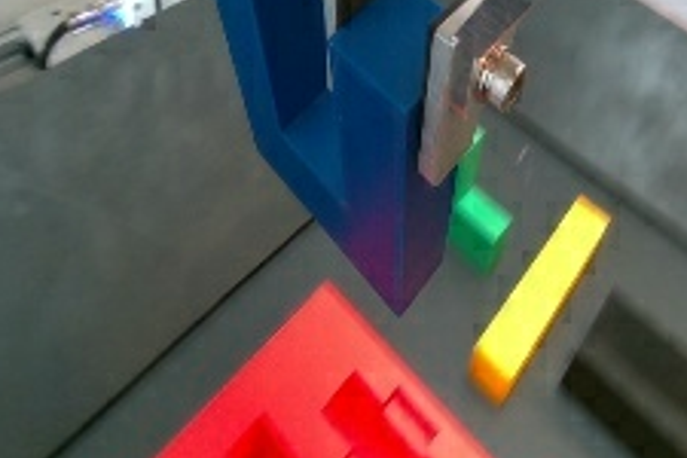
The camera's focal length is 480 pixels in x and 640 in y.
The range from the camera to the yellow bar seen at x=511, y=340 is 42 cm.
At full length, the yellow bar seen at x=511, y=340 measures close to 21 cm.
